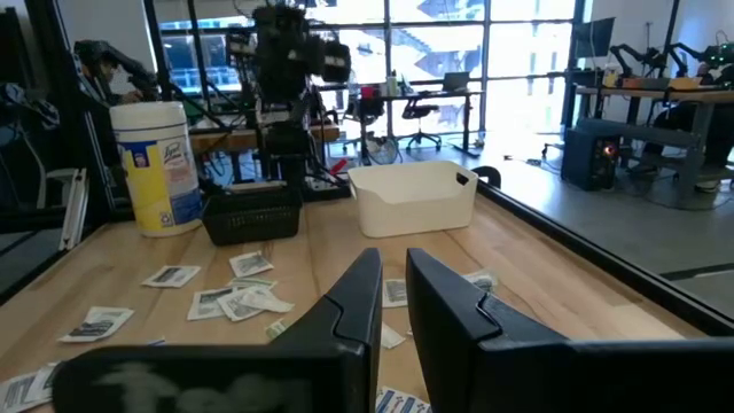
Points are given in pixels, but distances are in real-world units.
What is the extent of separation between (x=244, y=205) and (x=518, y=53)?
4.175 m

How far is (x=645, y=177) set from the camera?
3268 millimetres

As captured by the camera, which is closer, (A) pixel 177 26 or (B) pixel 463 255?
(B) pixel 463 255

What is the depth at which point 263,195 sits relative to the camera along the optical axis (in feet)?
2.046

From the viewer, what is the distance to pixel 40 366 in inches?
13.33

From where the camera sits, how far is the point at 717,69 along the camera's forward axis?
7.990 feet

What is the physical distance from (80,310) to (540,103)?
455.6 centimetres

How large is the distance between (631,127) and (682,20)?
116.8cm

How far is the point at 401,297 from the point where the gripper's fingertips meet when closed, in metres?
0.321

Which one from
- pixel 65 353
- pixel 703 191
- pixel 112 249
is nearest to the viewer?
pixel 65 353

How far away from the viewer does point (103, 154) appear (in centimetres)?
66.7

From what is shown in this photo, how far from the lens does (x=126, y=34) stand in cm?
305.5

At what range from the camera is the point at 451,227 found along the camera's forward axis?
0.593 meters

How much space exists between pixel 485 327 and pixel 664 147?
3.850 metres

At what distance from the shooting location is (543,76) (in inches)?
160.03

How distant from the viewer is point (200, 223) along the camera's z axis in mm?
651

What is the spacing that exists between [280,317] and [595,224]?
8.491 ft

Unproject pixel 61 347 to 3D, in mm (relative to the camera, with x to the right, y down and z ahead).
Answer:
(-299, 139, 364)

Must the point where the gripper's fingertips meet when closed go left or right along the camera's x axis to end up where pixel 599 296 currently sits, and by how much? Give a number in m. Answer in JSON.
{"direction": "right", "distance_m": 0.243}

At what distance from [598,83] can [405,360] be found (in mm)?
3276

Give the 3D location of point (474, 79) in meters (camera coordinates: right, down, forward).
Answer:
(1.167, -1.350, 4.017)

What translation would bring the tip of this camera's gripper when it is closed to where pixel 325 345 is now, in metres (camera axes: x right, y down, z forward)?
(-0.017, 0.003, -0.053)

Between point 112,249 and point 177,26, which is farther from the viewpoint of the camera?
point 177,26

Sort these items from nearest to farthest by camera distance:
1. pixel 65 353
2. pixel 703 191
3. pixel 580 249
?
pixel 65 353, pixel 580 249, pixel 703 191

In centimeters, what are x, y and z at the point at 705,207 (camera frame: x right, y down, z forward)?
(239.8, 1.4, 260.9)

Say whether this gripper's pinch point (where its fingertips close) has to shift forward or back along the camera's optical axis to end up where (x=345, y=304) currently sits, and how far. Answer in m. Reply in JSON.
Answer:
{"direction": "back", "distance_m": 0.038}

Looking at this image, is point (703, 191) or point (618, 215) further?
point (703, 191)
